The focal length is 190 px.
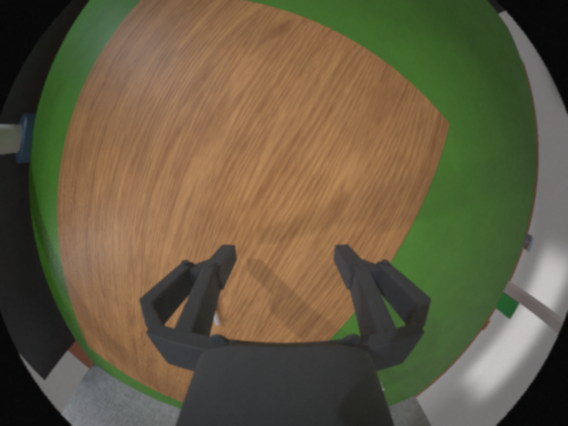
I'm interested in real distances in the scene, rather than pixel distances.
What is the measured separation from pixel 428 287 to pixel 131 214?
313mm

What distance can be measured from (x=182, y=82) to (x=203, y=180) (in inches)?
3.16

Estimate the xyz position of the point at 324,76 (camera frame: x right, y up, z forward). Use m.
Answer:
(0.029, 0.098, 0.107)

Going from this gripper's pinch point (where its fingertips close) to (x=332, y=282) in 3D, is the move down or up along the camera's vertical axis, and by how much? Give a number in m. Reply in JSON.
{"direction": "down", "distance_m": 0.032}

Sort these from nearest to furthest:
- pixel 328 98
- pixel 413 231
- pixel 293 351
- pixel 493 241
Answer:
pixel 293 351
pixel 328 98
pixel 413 231
pixel 493 241

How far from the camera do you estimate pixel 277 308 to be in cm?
14.8

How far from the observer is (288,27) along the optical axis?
0.310 feet

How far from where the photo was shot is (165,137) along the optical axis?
4.32 inches

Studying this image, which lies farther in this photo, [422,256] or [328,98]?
[422,256]

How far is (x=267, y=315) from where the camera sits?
0.149 meters

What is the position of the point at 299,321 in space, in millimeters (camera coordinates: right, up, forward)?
(14, -101, 154)

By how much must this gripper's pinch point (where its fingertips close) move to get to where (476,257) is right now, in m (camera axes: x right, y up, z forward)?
(0.283, -0.040, 0.045)

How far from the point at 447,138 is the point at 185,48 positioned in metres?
0.249

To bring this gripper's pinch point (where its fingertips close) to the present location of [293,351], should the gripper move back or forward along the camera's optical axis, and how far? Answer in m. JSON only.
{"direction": "back", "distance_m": 0.087}

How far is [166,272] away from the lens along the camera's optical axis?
0.134 meters

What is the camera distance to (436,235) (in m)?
0.146

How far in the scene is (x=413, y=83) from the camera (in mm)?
110

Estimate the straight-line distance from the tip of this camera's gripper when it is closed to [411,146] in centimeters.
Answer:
13.2

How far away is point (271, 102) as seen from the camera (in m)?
0.110

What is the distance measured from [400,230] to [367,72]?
13.4 centimetres

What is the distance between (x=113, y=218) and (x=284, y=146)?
164 mm

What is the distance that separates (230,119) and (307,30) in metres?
0.098

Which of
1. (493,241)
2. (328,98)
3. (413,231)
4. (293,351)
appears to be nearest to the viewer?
(293,351)

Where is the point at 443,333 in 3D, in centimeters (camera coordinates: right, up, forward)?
(29.4, -22.2, 20.2)

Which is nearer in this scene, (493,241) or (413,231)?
(413,231)

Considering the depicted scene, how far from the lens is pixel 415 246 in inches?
5.74

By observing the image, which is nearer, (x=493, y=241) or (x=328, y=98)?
(x=328, y=98)
